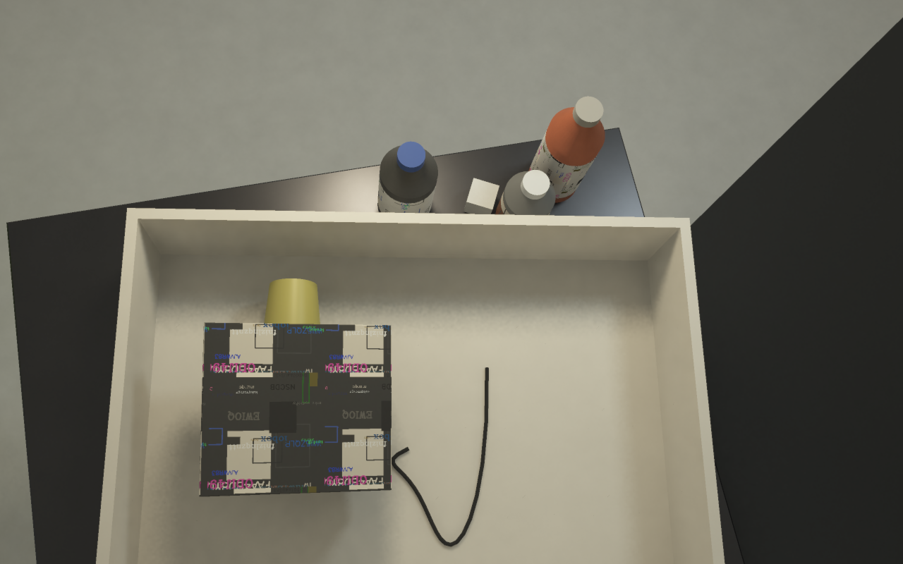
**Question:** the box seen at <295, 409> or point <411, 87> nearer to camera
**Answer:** The box seen at <295, 409>

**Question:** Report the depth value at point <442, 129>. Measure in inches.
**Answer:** Roughly 77.4 inches

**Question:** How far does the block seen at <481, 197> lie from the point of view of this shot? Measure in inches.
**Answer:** Roughly 42.3 inches

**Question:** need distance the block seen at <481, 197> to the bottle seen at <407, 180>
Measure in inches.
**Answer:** Roughly 5.1 inches

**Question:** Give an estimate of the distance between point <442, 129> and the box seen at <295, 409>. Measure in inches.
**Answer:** Roughly 46.2 inches

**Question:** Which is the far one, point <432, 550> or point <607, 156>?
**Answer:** Point <607, 156>

